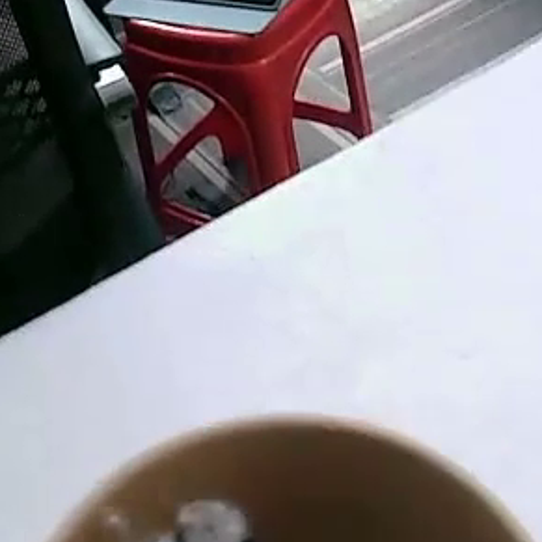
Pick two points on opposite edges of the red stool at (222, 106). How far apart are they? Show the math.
True span: about 35.7 cm
Edges: (136, 133), (360, 63)
Span in the image = sqrt((360 - 136)^2 + (133 - 63)^2) = 235 px
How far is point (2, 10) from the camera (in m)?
0.588
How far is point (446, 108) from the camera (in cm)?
44.4
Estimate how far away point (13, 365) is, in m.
0.392
